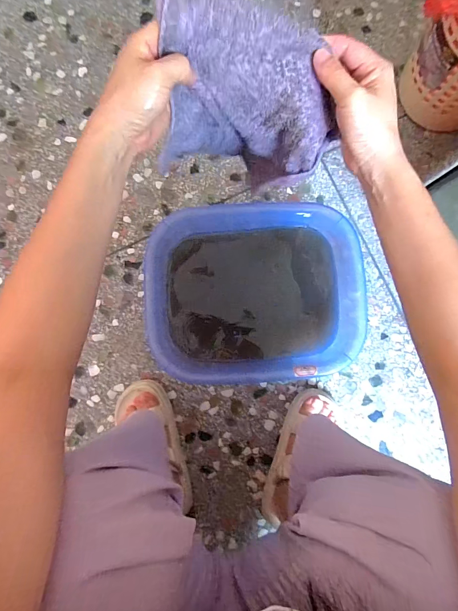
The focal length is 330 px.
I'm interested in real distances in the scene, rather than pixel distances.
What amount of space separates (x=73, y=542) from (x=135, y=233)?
54.2 centimetres

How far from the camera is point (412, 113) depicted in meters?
0.656

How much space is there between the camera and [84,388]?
0.644 meters

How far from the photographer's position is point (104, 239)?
0.311 m

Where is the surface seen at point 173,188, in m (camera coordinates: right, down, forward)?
(-0.112, -0.236, 0.664)

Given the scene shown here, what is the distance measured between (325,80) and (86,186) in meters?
0.240

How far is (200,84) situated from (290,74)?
0.284ft

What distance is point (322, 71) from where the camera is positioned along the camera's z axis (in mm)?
302

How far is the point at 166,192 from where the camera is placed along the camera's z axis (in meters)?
0.664

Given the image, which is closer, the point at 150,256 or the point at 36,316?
the point at 36,316

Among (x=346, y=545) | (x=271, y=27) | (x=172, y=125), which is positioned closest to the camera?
(x=346, y=545)

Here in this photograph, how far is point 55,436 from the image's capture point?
0.818 ft

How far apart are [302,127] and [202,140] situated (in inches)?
6.40

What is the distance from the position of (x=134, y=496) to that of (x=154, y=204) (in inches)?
21.02

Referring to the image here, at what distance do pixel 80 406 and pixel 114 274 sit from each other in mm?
261

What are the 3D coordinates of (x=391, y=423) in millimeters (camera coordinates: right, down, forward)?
(319, 230, 659)

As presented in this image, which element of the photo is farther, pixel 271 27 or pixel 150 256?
pixel 150 256

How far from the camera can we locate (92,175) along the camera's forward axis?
0.291 metres

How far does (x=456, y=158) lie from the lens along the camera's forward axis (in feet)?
1.384

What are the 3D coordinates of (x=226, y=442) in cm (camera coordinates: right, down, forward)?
(-0.6, 26.2, 64.7)

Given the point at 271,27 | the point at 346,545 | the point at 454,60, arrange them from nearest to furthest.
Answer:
the point at 346,545
the point at 271,27
the point at 454,60

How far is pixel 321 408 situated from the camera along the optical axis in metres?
0.610

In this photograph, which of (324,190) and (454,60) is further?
(324,190)
